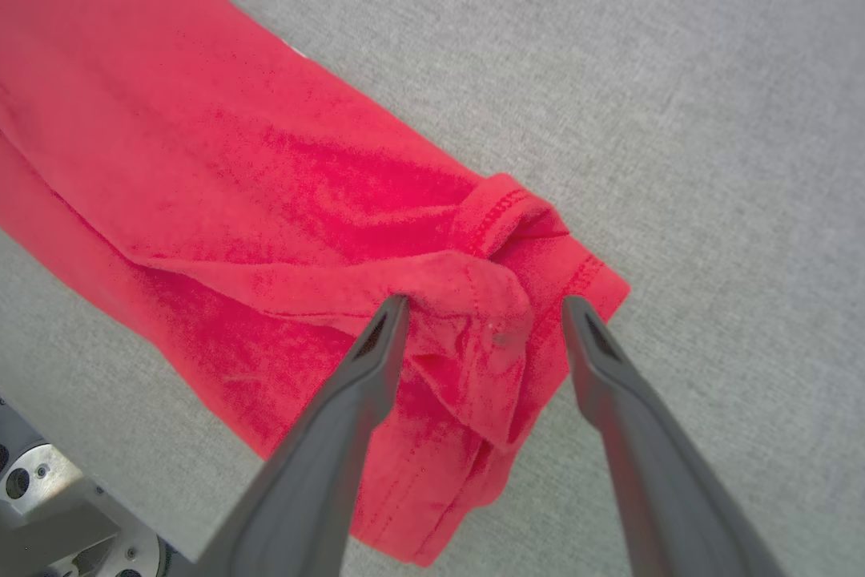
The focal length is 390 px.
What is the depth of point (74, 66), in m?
0.15
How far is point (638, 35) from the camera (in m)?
0.17
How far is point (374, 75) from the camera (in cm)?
16.0
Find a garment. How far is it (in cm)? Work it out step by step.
Position in the image: (228, 199)
Edges: (151, 341), (363, 96)
Apparent span = √((363 − 151)² + (341 − 96)²) = 324 px
Actual span ≈ 12.0 cm
Depth = focal length × actual span / apparent span = 390 × 12.0 / 324 = 14.4 cm
